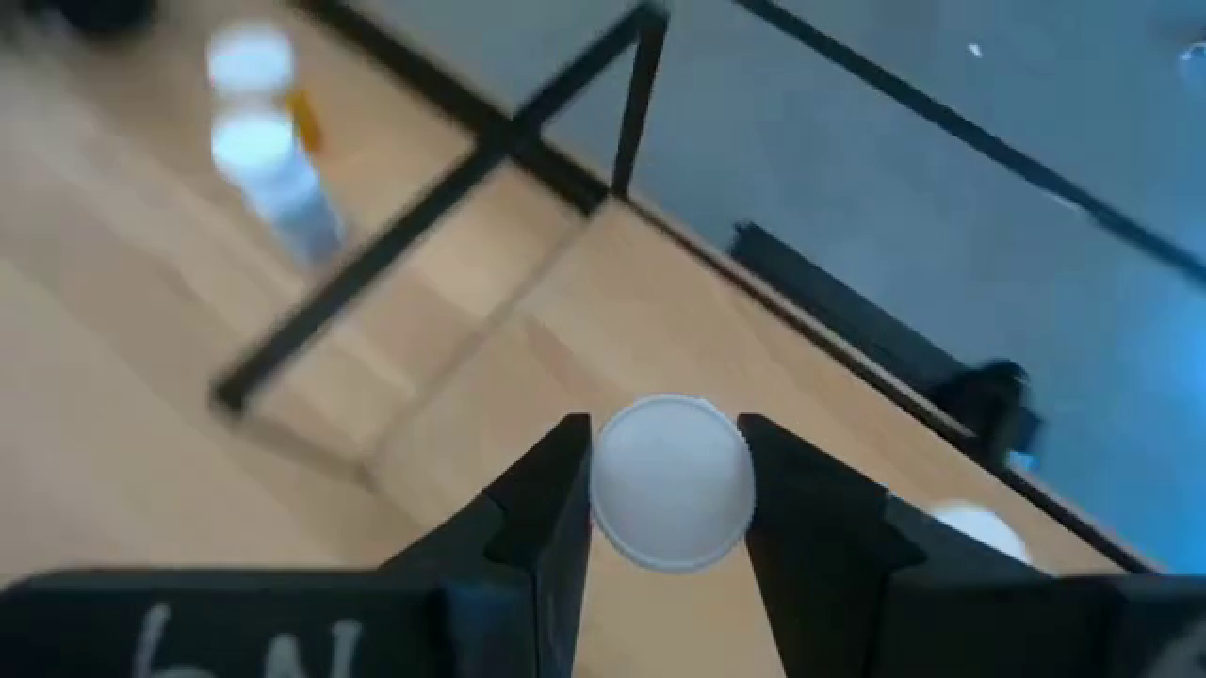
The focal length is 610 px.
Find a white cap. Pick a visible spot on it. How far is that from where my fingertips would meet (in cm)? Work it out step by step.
Where the fingertips would meet: pixel (662, 441), depth ≈ 10.9 cm
White cap: pixel (671, 464), depth ≈ 9.3 cm
Ahead = object depth − fingertip depth = 9.3 − 10.9 = -1.6 cm
Right of the fingertips ≈ 0.0 cm
Down from the fingertips ≈ 0.1 cm
Total distance = √(ahead² + right² + down²) = √((-1.6)² + 0.0² + 0.1²) = 1.6 cm
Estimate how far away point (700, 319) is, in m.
0.330
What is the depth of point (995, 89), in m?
1.608
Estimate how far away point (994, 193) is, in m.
1.493
